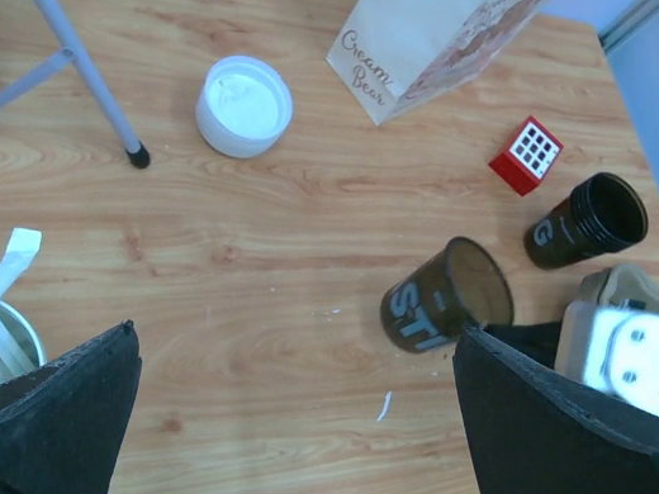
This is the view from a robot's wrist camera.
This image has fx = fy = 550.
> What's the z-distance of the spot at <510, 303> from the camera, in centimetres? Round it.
46 cm.
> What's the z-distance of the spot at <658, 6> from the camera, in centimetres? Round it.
93 cm.
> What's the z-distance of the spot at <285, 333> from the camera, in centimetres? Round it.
53 cm.
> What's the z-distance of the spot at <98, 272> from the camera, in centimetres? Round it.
48 cm.
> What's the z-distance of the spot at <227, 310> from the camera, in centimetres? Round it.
52 cm.
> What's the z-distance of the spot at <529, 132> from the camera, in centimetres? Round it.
75 cm.
